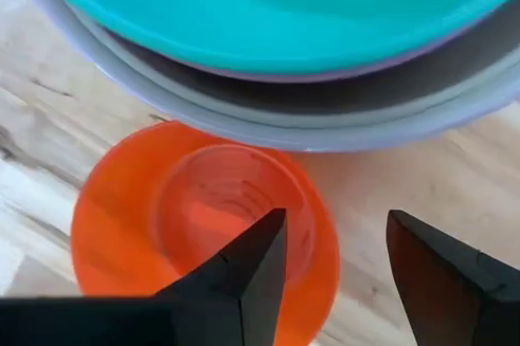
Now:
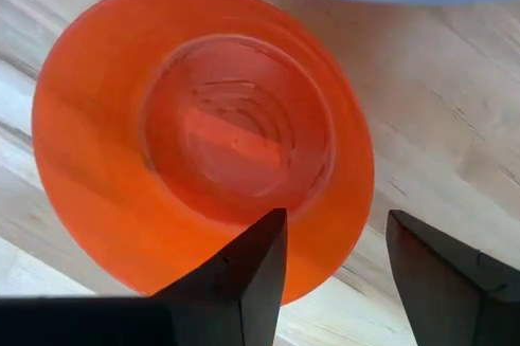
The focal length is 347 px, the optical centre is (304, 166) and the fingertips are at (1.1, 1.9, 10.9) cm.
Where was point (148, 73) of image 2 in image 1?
[162, 177]
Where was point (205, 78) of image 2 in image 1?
[206, 178]
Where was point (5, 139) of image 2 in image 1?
[39, 233]
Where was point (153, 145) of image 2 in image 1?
[162, 233]
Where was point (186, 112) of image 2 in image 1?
[190, 206]
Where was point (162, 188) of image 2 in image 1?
[168, 269]
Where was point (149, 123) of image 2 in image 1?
[160, 215]
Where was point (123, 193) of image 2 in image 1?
[136, 275]
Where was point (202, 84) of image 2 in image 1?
[203, 183]
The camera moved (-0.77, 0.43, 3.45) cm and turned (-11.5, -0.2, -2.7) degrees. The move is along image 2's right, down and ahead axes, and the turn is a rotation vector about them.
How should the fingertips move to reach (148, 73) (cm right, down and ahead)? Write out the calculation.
Match in image 1: (162, 177)
Lens distortion: small
Without the rotation = (162, 177) rotated by (11.5, 0.2, 2.7) degrees = (162, 100)
Disparity in y = 100 - 73 = 27 px
Pixels from centre = 100 - 166 = -66 px
Depth = (focal length * move down - pixels from centre * move ahead) / disparity = (347 * 0.43 - (-66) * 3.45) / 27 = (149.21 - (-227.7)) / 27 = 376.91 / 27 = 14.0 cm
Right of the camera = (x - centre x) * depth / focal length = (148 - 304) * 14.0 / 347 = -6.3 cm
Down from the camera = (y - centre y) * depth / focal length = (73 - 166) * 14.0 / 347 = -3.8 cm
From the fingertips = (right, down, depth) - fingertips = (-6.3, -3.8, 14.0) - (1.1, 1.9, 10.9) = (-7.4, -5.7, 3.1) cm
Would closing now pinch that exact spot? no
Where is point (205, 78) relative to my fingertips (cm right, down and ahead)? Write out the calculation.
Match in image 1: (206, 178)
Lens distortion: small
Without the rotation = (206, 178) rotated by (11.5, 0.2, 2.7) degrees = (207, 103)
Disparity in y = 103 - 78 = 25 px
Pixels from centre = 103 - 166 = -63 px
Depth = (focal length * move down - pixels from centre * move ahead) / disparity = (347 * 0.43 - (-63) * 3.45) / 25 = (149.21 - (-217.35)) / 25 = 366.56 / 25 = 14.7 cm
Right of the camera = (x - centre x) * depth / focal length = (205 - 304) * 14.7 / 347 = -4.2 cm
Down from the camera = (y - centre y) * depth / focal length = (78 - 166) * 14.7 / 347 = -3.7 cm
From the fingertips = (right, down, depth) - fingertips = (-4.2, -3.7, 14.7) - (1.1, 1.9, 10.9) = (-5.3, -5.6, 3.8) cm
Would closing now pinch that exact spot? no
